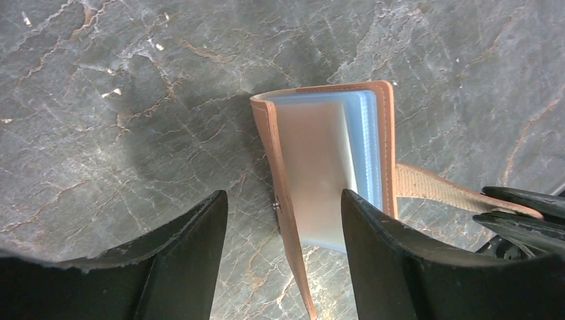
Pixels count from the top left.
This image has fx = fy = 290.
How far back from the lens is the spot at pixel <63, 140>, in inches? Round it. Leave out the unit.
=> 6
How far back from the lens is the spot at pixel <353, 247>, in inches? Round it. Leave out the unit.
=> 5
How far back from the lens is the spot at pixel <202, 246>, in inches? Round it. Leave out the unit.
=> 4
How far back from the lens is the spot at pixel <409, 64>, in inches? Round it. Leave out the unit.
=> 9
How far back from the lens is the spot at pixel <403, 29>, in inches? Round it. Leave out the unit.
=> 8
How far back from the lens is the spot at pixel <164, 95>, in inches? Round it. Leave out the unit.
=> 6
